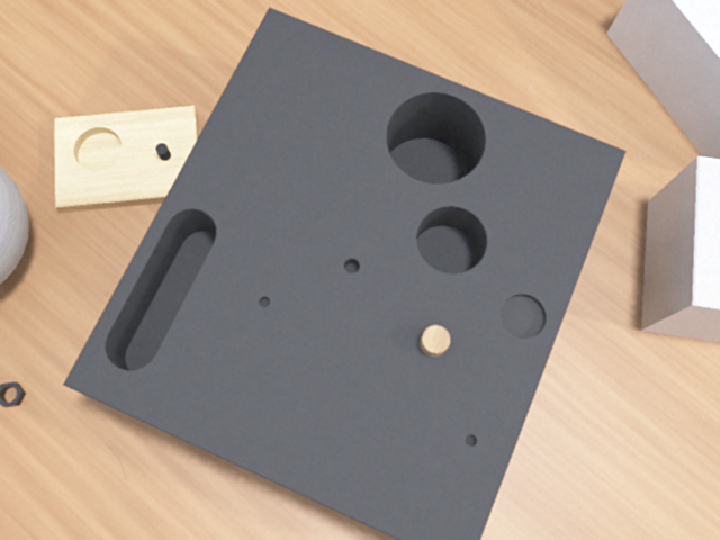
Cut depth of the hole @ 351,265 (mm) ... 7
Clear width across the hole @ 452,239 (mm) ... 27
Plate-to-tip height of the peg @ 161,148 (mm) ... 8
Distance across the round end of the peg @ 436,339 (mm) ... 10
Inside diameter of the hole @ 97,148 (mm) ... 22
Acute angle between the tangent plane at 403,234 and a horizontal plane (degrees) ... 0
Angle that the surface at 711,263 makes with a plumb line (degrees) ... 90
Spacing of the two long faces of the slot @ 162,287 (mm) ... 19
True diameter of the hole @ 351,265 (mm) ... 6
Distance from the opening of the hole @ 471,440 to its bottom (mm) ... 4
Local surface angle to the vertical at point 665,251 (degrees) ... 0
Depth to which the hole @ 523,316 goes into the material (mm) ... 3
